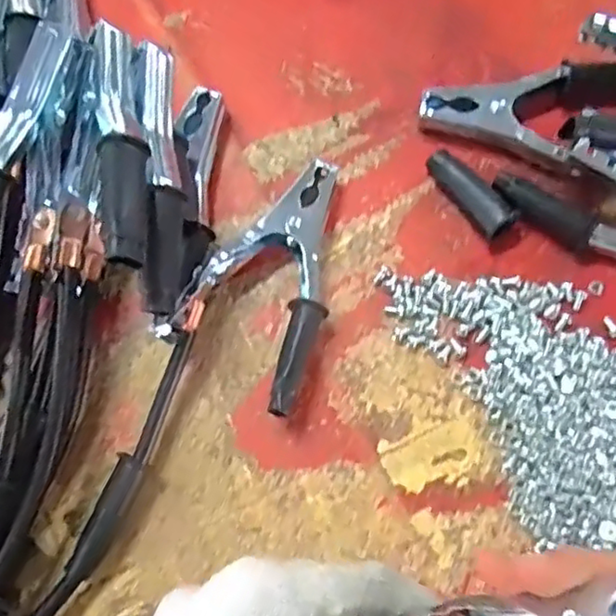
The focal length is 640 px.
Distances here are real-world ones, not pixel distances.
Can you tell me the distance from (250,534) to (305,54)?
29.6cm

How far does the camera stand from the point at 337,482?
0.341 m

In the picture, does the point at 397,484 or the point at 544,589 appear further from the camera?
the point at 397,484

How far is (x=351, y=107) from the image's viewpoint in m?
0.408

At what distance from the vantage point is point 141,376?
360 millimetres

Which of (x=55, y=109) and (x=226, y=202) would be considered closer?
(x=55, y=109)

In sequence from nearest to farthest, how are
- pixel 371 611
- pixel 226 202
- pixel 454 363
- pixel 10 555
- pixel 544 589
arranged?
pixel 544 589 < pixel 371 611 < pixel 10 555 < pixel 454 363 < pixel 226 202

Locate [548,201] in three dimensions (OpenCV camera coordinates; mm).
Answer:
(135, -59, 360)

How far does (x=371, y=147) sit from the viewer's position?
1.312ft

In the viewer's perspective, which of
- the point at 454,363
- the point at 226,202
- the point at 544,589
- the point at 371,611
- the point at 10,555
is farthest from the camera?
the point at 226,202

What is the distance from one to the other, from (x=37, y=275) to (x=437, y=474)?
23.6 cm

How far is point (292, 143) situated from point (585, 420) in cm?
23.2

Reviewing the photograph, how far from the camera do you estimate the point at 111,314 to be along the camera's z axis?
0.373 metres

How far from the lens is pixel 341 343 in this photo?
36.3 centimetres

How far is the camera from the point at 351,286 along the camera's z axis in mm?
373

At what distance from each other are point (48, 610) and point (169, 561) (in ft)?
0.197

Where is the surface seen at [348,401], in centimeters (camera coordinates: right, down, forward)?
(2.2, 5.1, 35.3)

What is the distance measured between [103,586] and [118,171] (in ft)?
0.691

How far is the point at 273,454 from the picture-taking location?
0.347m

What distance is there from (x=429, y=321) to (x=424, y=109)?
12.8 centimetres

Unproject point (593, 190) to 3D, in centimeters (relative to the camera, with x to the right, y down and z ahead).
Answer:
(17.0, -7.0, 38.4)

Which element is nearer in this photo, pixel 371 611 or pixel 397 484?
pixel 371 611

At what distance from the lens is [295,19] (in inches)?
16.80
